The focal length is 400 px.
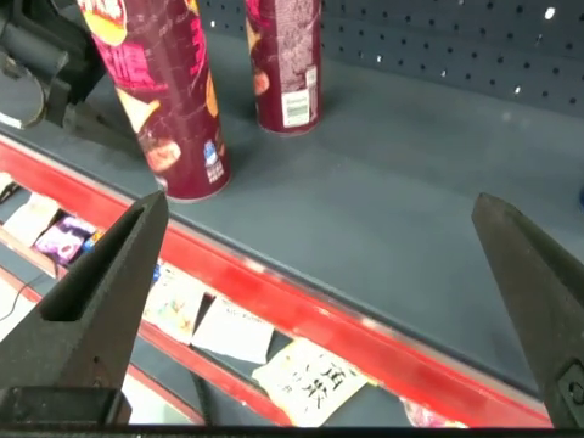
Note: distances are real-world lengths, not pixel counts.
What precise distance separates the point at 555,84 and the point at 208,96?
321mm

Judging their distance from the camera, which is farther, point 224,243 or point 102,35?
point 224,243

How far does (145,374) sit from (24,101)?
82.3cm

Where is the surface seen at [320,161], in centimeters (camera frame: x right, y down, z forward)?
(2.5, -5.1, 35.4)

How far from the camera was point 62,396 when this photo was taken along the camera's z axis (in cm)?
6.1

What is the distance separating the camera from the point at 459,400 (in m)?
0.230

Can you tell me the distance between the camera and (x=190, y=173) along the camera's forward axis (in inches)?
12.03

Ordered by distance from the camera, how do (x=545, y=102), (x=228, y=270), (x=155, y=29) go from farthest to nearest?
1. (x=545, y=102)
2. (x=228, y=270)
3. (x=155, y=29)

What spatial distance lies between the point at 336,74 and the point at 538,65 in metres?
0.195

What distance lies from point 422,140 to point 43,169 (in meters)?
0.366

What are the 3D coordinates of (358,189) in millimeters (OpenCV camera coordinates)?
(54, -24, 327)

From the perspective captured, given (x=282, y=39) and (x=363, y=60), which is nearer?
(x=282, y=39)

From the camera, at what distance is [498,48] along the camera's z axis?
37.9 centimetres

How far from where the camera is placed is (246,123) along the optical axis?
0.399 m

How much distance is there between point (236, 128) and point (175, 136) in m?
0.123

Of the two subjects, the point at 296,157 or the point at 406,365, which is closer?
the point at 406,365

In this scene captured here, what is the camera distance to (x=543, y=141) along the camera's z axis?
352 millimetres

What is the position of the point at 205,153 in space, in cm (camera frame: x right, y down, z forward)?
(-6.6, -4.9, 30.3)

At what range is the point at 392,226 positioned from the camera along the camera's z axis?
0.297 metres

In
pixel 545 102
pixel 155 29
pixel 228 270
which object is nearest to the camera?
pixel 155 29

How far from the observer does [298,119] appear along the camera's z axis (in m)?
0.369

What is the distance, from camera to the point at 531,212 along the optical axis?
0.297 m

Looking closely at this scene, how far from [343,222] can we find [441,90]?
0.212m
